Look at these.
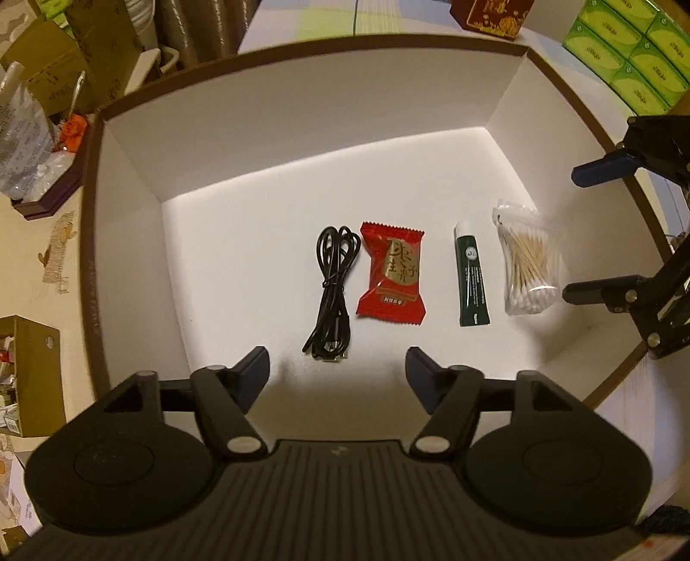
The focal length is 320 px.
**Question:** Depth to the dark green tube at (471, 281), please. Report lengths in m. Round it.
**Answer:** Around 0.24 m.

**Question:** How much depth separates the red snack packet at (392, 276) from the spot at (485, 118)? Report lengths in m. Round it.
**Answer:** Around 0.08 m.

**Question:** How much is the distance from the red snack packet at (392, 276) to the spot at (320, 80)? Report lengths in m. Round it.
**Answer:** Around 0.15 m.

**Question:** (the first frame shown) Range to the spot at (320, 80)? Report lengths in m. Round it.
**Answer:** Around 0.20 m.

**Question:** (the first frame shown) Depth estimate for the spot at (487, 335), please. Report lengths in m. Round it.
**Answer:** Around 0.24 m.

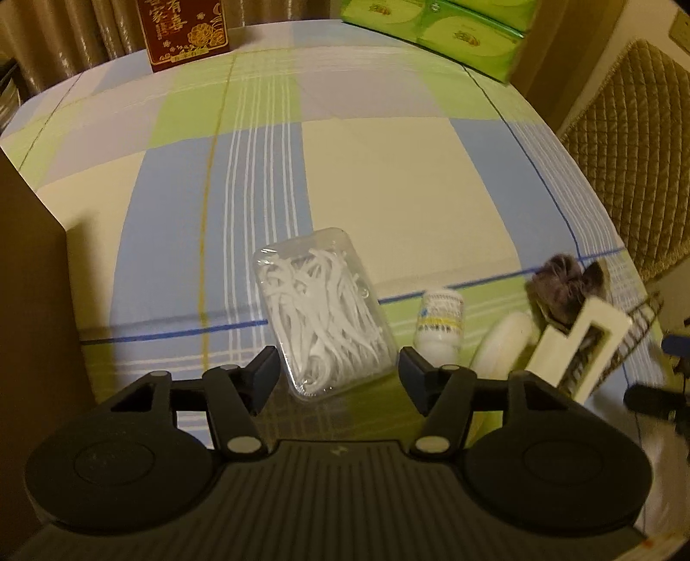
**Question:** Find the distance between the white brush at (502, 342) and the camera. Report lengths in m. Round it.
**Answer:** Around 0.17 m.

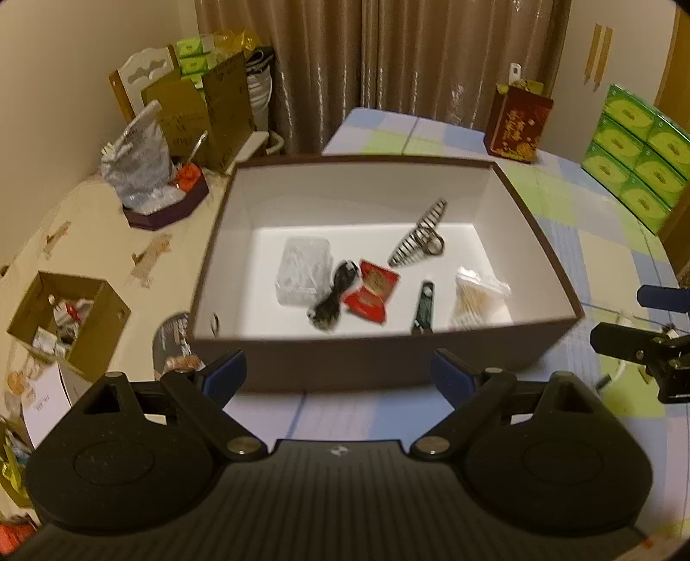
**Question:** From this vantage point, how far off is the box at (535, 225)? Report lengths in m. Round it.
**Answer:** Around 0.32 m.

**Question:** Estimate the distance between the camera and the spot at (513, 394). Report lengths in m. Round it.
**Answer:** Around 0.08 m.

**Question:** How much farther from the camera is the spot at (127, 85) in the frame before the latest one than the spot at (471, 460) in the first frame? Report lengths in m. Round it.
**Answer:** 0.25 m.

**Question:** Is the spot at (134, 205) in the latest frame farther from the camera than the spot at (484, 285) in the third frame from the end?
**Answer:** Yes.

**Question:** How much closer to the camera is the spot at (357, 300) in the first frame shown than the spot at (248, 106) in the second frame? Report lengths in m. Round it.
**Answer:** 0.04 m.

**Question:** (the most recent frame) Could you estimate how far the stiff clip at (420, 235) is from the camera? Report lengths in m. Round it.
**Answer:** Around 0.41 m.

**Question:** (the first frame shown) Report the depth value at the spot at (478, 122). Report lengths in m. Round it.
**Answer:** Around 0.30 m.

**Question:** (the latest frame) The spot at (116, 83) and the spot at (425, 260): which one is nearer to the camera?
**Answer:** The spot at (425, 260).

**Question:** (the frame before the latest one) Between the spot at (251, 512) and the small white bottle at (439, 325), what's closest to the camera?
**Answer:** The spot at (251, 512).

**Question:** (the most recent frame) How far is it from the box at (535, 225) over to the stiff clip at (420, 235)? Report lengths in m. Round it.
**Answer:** Around 0.15 m.

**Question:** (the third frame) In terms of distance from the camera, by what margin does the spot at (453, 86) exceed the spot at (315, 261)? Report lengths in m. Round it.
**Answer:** Around 0.95 m.

